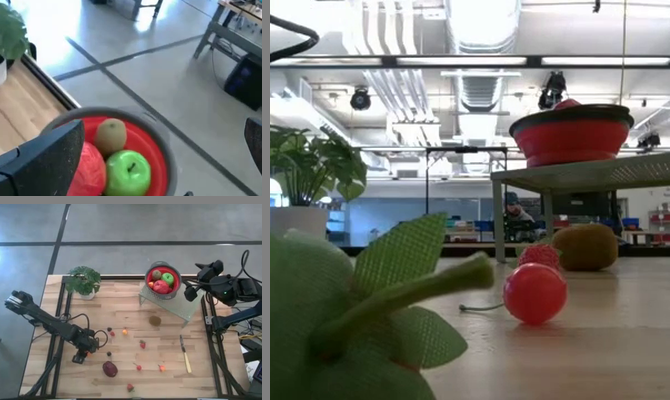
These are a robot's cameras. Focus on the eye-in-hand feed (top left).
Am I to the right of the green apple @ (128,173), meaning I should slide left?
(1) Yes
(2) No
(1)
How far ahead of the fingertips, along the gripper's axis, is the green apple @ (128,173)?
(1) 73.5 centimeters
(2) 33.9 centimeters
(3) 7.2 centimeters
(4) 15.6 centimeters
(4)
